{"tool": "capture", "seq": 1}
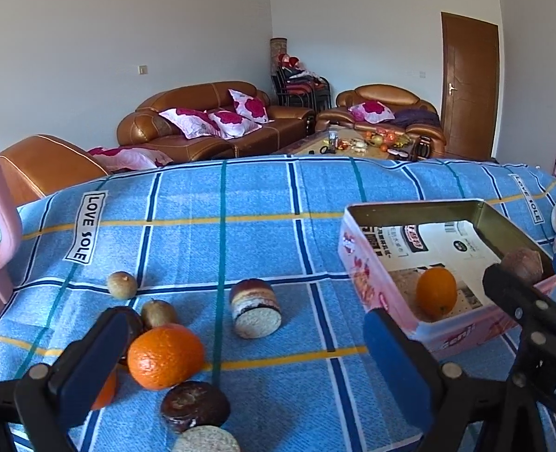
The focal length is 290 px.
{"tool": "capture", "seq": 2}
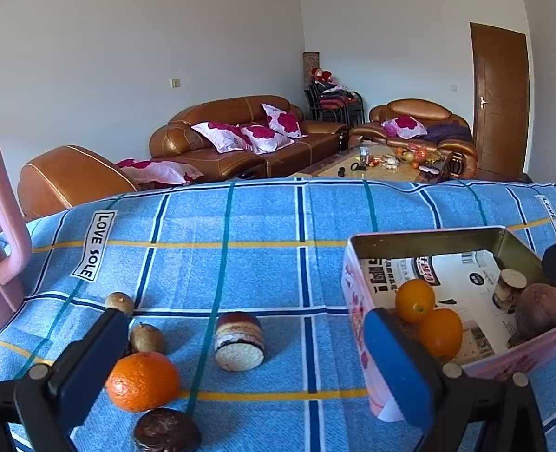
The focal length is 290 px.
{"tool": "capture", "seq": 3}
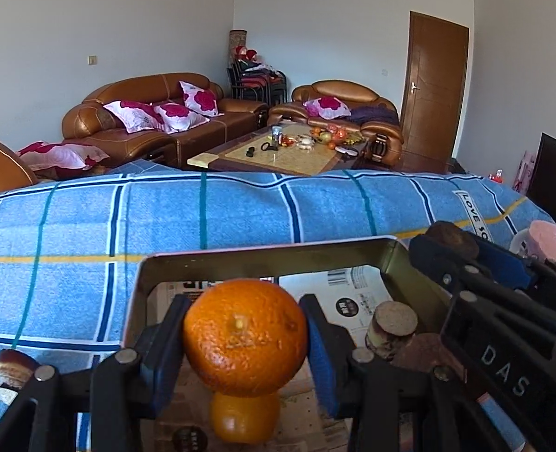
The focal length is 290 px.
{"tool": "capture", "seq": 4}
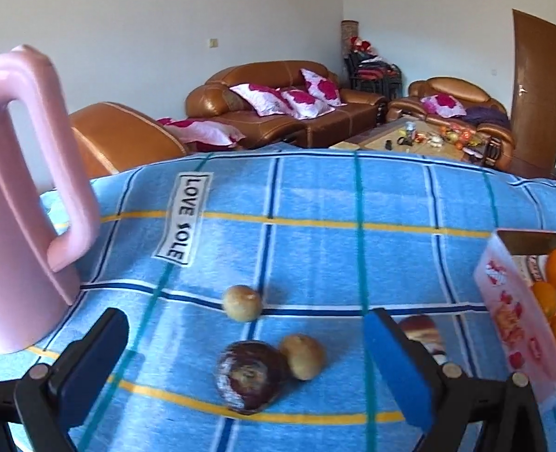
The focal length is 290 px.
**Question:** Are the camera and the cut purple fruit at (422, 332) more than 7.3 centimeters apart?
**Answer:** Yes.

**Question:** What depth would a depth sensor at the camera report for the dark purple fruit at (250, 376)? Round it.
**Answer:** From the viewpoint of this photo, the dark purple fruit at (250, 376) is 13 centimeters away.

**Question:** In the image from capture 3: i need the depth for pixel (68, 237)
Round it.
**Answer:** The camera's distance to pixel (68, 237) comes out to 20 centimeters.

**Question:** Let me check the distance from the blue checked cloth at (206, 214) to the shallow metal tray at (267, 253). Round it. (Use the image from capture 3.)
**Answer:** Measured point to point, the blue checked cloth at (206, 214) and the shallow metal tray at (267, 253) are 7 centimeters apart.

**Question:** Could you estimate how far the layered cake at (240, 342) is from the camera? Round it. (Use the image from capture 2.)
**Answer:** Seen from the camera, the layered cake at (240, 342) lies at a depth of 17 centimeters.

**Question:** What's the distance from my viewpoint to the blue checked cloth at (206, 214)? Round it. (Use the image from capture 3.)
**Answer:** The blue checked cloth at (206, 214) has a depth from the camera of 24 centimeters.

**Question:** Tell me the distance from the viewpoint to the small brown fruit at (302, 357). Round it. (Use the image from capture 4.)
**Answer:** The distance between the lens and the small brown fruit at (302, 357) is 14 centimeters.

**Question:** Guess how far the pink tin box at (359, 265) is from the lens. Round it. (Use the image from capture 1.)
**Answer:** The z-distance from the camera to the pink tin box at (359, 265) is 22 centimeters.

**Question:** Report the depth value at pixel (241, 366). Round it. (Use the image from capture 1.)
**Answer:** Judging by eye, pixel (241, 366) is 17 centimeters from the camera.

